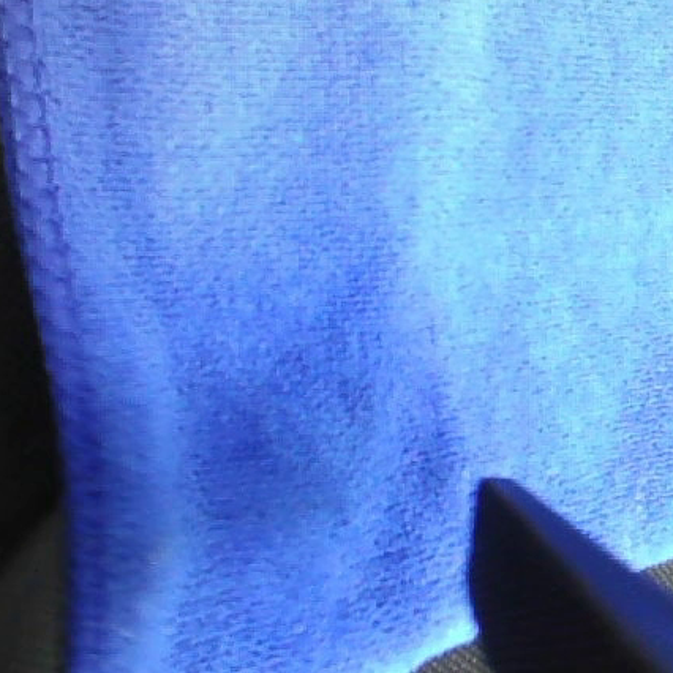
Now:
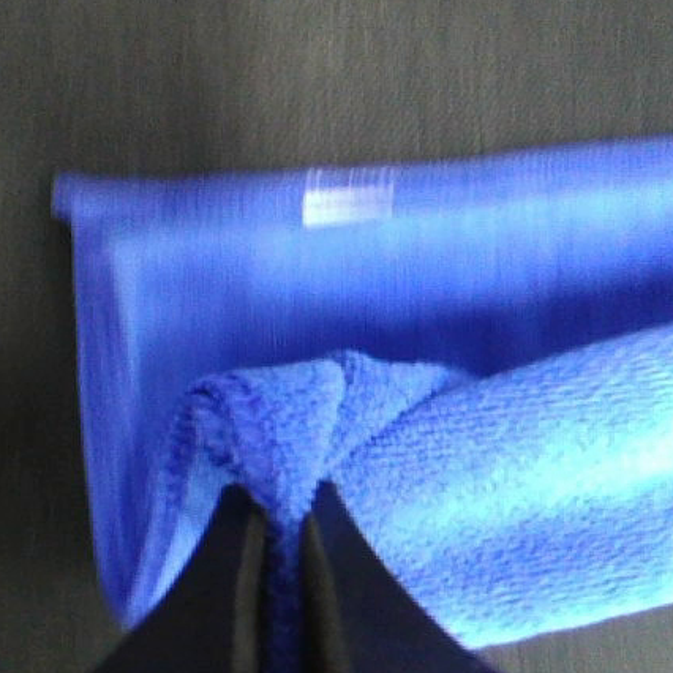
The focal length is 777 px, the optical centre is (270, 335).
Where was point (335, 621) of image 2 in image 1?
on the gripper
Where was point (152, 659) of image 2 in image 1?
on the gripper
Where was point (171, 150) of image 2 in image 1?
out of view
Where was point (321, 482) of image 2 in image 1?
moved
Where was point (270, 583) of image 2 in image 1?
on the gripper
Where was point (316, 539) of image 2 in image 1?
on the gripper
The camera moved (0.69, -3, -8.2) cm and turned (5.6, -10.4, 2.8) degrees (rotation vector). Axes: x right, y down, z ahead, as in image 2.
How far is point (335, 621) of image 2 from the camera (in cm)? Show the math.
Same point in image 1: it moves with the camera, so can't triangulate
Depth by eye ≈ 7.9 cm
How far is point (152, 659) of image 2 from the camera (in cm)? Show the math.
Same point in image 1: it moves with the camera, so can't triangulate
Depth by eye ≈ 7.3 cm
